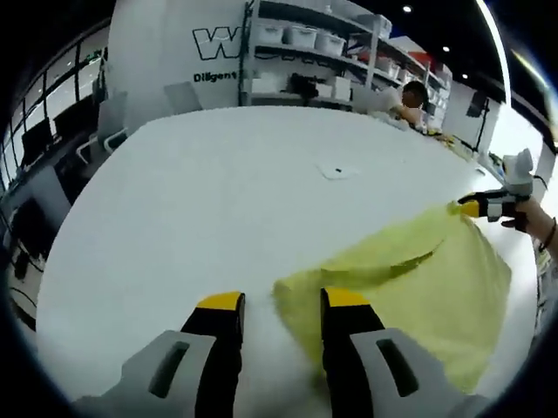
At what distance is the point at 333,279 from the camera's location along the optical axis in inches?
5.31

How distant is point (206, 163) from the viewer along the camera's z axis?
277mm

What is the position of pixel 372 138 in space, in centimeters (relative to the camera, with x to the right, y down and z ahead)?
(27.9, -22.3, 49.7)

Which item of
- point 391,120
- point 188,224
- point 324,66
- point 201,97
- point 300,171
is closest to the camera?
point 188,224

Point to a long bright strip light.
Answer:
[500,44]

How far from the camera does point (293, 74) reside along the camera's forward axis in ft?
6.707

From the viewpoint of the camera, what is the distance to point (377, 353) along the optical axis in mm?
46

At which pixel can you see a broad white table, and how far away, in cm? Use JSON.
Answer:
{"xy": [218, 192], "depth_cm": 22.2}

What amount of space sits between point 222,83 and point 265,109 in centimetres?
175.8

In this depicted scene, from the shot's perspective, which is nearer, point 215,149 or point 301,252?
point 301,252

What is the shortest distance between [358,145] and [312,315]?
1.337 feet

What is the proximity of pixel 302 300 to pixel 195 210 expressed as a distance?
0.148m

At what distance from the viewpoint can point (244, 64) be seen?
1.702 meters

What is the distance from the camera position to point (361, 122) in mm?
676

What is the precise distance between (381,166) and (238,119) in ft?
1.383

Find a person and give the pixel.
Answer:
[410, 97]

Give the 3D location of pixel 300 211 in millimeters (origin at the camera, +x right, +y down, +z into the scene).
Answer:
(19, 2, 206)

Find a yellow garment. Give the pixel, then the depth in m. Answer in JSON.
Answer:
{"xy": [418, 279], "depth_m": 0.136}

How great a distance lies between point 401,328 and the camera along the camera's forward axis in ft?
0.324

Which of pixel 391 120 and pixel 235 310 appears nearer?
pixel 235 310

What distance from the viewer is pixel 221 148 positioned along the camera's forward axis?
0.327m
